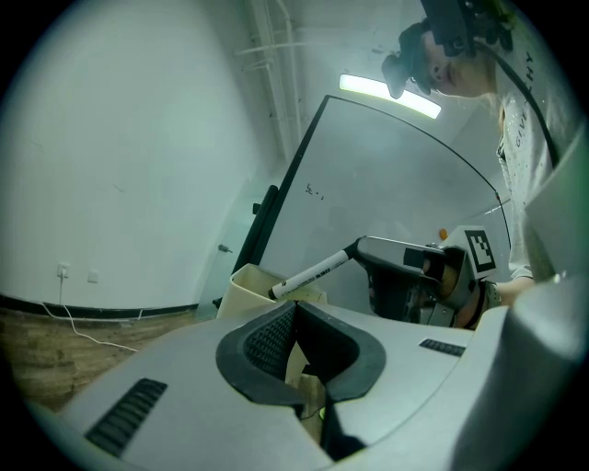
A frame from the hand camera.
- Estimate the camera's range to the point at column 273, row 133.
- ~2.41 m
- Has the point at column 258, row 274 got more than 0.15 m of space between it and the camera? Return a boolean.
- True
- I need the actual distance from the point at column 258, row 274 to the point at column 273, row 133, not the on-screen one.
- ~3.06 m
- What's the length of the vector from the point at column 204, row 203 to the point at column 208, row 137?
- ~0.81 m
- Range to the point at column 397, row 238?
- ~0.27 m
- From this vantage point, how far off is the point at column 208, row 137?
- ~1.25 m
